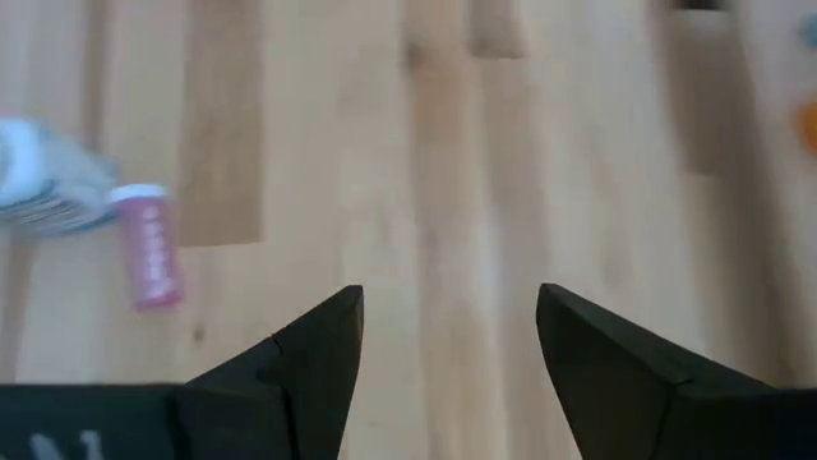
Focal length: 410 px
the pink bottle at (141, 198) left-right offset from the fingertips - left by 16.0cm
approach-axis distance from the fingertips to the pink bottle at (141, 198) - 12.0cm
